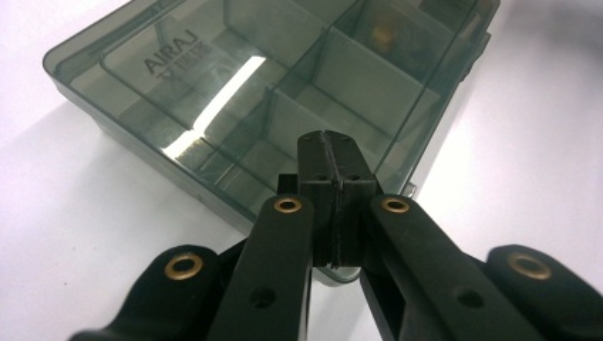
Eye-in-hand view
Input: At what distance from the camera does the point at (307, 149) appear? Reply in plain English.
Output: The camera is 10.4 cm from the point at (307, 149).
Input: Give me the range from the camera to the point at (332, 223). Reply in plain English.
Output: 8.7 cm or so.
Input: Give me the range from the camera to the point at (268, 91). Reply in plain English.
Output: Looks like 12.8 cm.
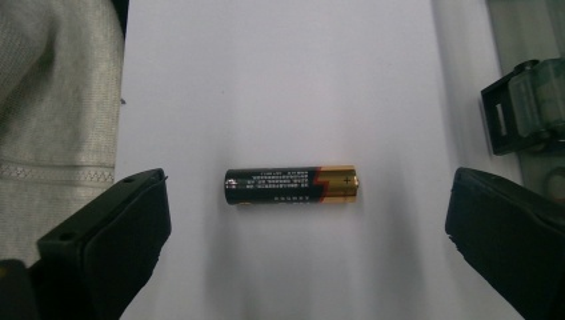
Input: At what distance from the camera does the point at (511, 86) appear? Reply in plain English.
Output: The camera is 9.9 cm from the point at (511, 86).
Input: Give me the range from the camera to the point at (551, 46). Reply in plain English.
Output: 9.1 cm or so.
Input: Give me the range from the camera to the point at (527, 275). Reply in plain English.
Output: Looks like 6.2 cm.
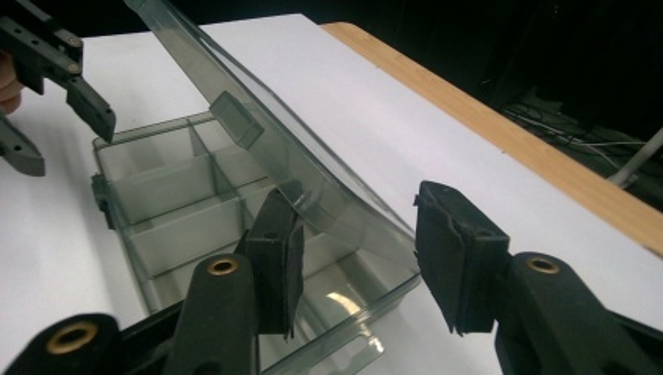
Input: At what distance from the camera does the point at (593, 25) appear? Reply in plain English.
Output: The camera is 151.3 cm from the point at (593, 25).
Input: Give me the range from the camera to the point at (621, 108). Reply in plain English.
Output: 157.9 cm or so.
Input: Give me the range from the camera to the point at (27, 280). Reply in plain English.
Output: Looks like 19.9 cm.
